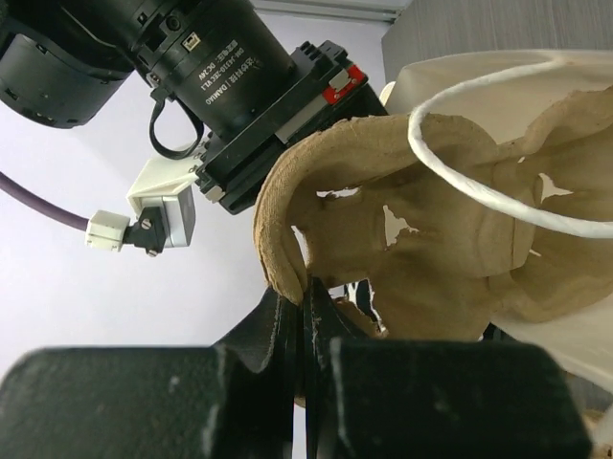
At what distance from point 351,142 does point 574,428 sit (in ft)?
0.30

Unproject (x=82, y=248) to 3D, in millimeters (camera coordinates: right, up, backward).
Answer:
(-405, -30, -673)

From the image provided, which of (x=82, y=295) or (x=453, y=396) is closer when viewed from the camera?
(x=453, y=396)

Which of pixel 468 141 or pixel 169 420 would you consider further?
pixel 468 141

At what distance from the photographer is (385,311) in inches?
5.90

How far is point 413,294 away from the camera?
0.497ft

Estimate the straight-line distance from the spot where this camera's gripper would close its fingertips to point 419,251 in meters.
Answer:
0.05

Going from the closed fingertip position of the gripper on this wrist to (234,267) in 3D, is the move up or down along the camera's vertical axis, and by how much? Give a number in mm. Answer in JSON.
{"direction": "down", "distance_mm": 53}

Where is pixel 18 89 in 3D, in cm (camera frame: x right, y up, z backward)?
(-14.3, 7.0, -18.4)

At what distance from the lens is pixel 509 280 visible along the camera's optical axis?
0.15m

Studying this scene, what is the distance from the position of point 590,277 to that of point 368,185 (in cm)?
9.4

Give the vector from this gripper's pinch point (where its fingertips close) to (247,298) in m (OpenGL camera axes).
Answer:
(-0.116, -0.116, -0.604)

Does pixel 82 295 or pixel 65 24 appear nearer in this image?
pixel 65 24

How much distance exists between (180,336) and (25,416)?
0.74 meters

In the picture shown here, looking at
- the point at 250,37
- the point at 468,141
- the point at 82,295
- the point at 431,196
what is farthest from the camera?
the point at 82,295

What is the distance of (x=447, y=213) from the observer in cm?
14.1

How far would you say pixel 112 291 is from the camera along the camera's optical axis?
0.69 metres

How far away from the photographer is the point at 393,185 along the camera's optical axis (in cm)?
14.5

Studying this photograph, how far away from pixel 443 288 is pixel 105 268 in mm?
683

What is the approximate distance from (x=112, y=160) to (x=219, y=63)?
2.045 feet

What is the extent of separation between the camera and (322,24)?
83.2 cm

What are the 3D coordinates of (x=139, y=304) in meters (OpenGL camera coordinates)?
(-0.313, -0.136, -0.696)

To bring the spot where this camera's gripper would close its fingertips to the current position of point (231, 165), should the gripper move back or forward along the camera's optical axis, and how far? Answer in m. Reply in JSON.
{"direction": "forward", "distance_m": 0.033}

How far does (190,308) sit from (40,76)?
594 millimetres

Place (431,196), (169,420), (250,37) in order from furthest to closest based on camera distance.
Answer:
(250,37) → (431,196) → (169,420)

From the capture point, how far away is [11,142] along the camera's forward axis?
649 mm

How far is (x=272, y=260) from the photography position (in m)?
0.11
